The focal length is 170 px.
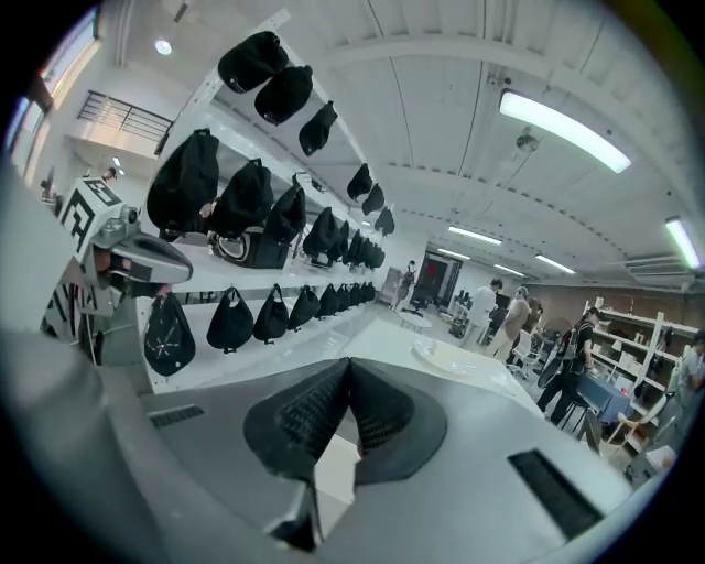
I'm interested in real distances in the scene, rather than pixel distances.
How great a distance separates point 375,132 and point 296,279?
2.277 m

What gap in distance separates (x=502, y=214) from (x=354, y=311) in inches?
129.95

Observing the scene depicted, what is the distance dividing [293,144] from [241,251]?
2.984 feet

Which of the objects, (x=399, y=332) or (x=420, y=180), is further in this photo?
(x=420, y=180)

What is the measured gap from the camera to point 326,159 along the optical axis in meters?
1.084

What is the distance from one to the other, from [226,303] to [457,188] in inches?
120.14

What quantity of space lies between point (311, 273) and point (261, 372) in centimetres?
62.2

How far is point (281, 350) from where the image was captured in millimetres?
850

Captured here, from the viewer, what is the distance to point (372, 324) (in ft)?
1.488

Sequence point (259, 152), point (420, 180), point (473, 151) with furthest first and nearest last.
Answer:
point (420, 180), point (473, 151), point (259, 152)

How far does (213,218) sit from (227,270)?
211mm

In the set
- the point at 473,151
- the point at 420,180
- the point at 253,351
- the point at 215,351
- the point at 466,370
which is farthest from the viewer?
the point at 420,180

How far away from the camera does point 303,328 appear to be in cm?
101.3

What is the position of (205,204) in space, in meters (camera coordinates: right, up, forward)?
(-0.332, 0.166, 0.284)

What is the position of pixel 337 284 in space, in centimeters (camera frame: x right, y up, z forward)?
(-11.3, -4.9, 122.0)

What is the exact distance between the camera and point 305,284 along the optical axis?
2.839ft

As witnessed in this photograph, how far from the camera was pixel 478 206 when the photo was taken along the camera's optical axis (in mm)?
2618

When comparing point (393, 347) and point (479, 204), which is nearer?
point (393, 347)

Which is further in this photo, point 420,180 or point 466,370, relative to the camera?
point 420,180

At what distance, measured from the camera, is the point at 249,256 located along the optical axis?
0.647 metres

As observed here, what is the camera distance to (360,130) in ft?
5.796

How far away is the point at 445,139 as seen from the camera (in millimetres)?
1508

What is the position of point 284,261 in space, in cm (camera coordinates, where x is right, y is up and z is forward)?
(-38.0, 9.2, 88.7)
